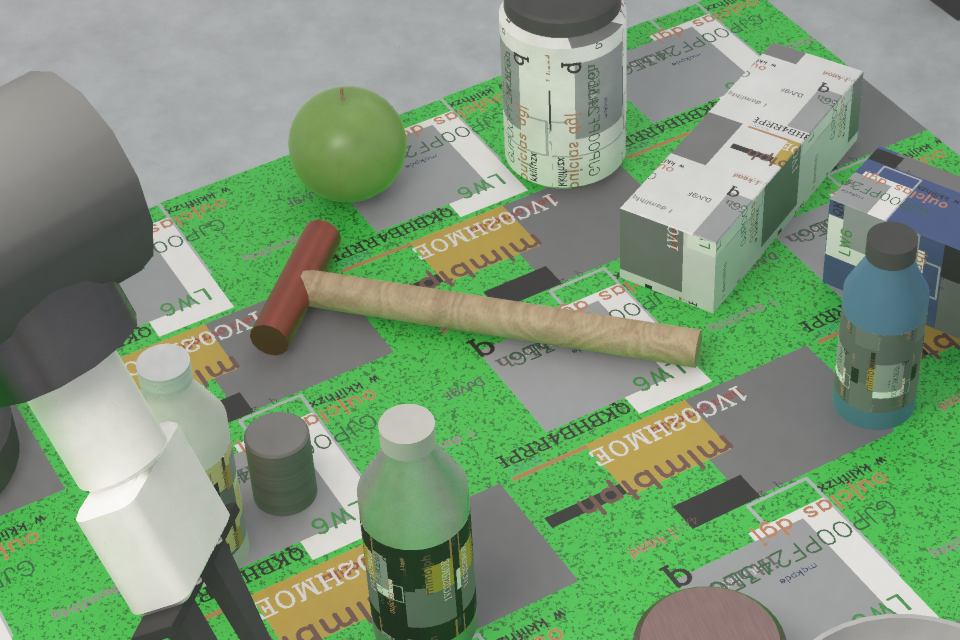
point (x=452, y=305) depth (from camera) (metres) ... 1.40
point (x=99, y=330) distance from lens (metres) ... 0.93
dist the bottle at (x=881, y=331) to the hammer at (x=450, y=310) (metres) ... 0.29
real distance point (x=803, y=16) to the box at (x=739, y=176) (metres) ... 1.67
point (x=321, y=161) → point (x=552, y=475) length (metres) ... 0.30
